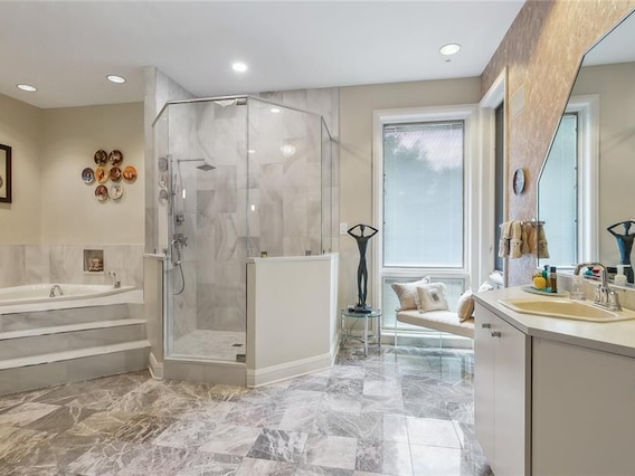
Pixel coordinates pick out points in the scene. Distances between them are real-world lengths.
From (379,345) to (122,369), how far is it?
8.11 feet

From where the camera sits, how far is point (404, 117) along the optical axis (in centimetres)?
333

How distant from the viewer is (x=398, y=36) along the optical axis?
251 centimetres

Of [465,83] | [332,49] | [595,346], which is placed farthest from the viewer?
[465,83]

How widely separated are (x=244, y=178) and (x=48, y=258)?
3071 mm

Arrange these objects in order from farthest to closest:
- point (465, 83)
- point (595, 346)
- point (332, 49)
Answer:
point (465, 83) → point (332, 49) → point (595, 346)

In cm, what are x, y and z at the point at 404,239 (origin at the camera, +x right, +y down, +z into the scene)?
(99, 2, 346)

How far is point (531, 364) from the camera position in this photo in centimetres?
106

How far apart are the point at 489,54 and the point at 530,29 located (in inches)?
28.0

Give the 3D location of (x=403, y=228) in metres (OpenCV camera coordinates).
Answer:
(0.98, -0.11, 3.46)

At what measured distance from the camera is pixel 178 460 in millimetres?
1614

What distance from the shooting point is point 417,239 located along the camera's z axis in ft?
11.3

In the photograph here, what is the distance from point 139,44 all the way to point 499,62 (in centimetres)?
316

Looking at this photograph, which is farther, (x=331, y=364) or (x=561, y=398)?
(x=331, y=364)

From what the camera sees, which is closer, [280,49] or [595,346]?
[595,346]

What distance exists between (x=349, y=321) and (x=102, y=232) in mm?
3330

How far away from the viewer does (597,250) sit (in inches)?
58.2

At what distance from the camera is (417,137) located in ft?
11.3

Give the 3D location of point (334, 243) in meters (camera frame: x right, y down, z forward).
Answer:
(0.20, 0.06, 3.44)

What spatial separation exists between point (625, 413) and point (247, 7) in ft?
9.51

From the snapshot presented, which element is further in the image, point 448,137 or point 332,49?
point 448,137

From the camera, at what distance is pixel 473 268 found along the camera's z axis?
10.5 feet

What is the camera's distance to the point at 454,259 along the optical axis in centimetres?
337
